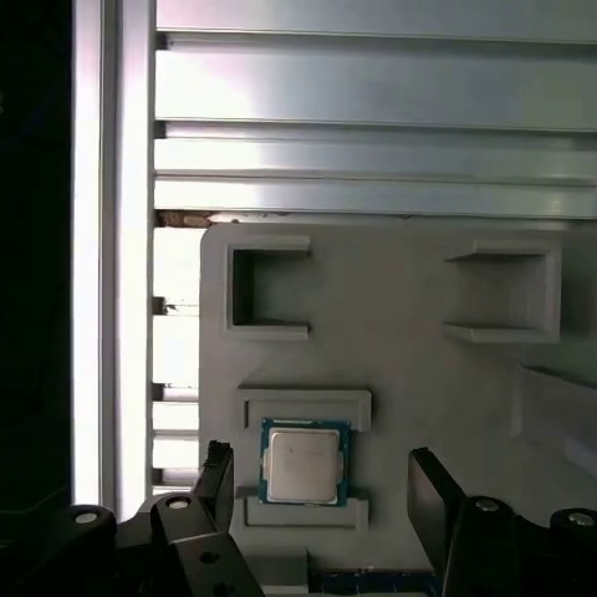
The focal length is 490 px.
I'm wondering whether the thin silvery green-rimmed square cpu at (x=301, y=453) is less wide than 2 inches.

yes

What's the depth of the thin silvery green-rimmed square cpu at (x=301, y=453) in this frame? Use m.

0.208 metres

